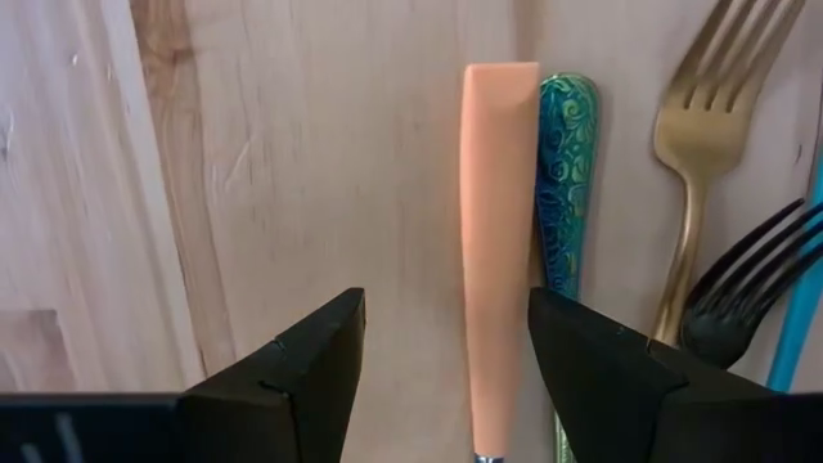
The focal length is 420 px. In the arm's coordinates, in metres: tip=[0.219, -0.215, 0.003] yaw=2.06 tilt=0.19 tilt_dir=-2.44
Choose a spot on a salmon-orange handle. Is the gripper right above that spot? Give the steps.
Salmon-orange handle: pixel (499, 245)
Spot straight below the gripper: (449, 287)
Offset right in the image ≈ 0.013 m
Offset up in the image ≈ 0.016 m
Image right, in the arm's axes = (cos(yaw), sin(yaw)) = (cos(2.06), sin(2.06)) = (-0.470, 0.883)
Image up, in the arm's axes = (-sin(yaw), cos(yaw)) = (-0.883, -0.470)
Move = offset right × image right + offset up × image up = 0.013 × (-0.470, 0.883) + 0.016 × (-0.883, -0.470) = (-0.020, 0.004) m
Goal = tip + move = (0.219, -0.215) + (-0.020, 0.004) = (0.199, -0.211) m
Length of the move = √((-0.020)² + 0.004²) = 0.02040 m
Lined up (within 0.02 m)? 0.02040 ≥ 0.02, so no
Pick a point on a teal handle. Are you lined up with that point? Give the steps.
Teal handle: pixel (563, 180)
Spot straight below the gripper: (449, 287)
Offset right in the image ≈ 0.030 m
Offset up in the image ≈ 0.033 m
Image right, in the arm's axes = (cos(yaw), sin(yaw)) = (cos(2.06), sin(2.06)) = (-0.470, 0.883)
Image up, in the arm's axes = (-sin(yaw), cos(yaw)) = (-0.883, -0.470)
Move = offset right × image right + offset up × image up = 0.030 × (-0.470, 0.883) + 0.033 × (-0.883, -0.470) = (-0.043, 0.011) m
Goal = tip + move = (0.219, -0.215) + (-0.043, 0.011) = (0.176, -0.204) m
Length of the move = √((-0.043)² + 0.011²) = 0.044 m
Lined up (within 0.02 m)? 0.044 ≥ 0.02, so no
